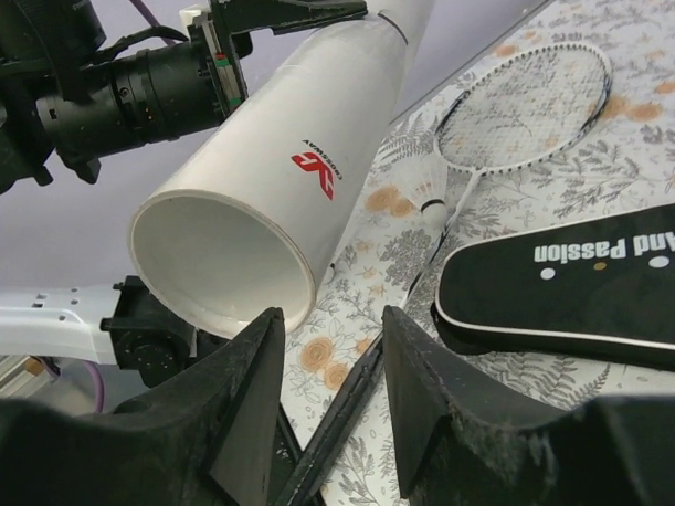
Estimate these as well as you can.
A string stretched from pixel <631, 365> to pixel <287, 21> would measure 12.6 inches.
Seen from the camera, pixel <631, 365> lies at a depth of 13.0 inches.
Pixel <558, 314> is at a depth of 14.1 inches.
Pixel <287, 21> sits 10.6 inches from the camera.
